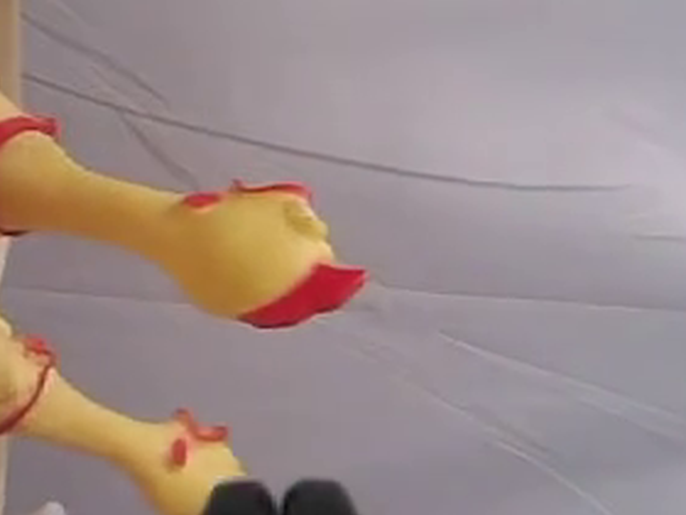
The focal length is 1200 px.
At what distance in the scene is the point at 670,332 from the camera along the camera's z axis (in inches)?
35.81

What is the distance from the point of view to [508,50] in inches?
32.19

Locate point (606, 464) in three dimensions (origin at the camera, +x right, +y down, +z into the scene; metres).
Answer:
(0.203, 0.160, 0.952)

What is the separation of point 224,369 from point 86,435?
31.6 cm

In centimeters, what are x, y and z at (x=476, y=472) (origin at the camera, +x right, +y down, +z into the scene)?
(10.3, 16.6, 94.8)

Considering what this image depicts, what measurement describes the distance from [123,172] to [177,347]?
14.0 cm

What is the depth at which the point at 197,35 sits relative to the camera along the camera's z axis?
800 millimetres

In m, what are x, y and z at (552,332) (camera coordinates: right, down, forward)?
(0.154, 0.055, 0.904)

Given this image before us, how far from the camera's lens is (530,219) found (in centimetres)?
86.7

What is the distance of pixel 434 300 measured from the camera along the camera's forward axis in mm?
888

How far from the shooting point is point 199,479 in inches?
24.55

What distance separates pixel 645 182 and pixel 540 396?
18.1cm

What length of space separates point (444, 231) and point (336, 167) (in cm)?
9.2

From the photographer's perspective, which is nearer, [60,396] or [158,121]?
[60,396]

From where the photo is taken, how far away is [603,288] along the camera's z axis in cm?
89.2

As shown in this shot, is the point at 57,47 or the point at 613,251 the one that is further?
the point at 613,251

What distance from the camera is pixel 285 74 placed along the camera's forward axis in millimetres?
814

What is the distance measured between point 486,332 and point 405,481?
5.55 inches

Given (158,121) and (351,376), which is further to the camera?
(351,376)

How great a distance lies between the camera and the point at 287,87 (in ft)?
2.682

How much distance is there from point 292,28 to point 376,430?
1.039 feet

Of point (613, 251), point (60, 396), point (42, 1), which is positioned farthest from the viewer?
point (613, 251)

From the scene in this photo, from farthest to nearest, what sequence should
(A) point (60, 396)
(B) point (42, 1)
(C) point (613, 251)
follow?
1. (C) point (613, 251)
2. (B) point (42, 1)
3. (A) point (60, 396)
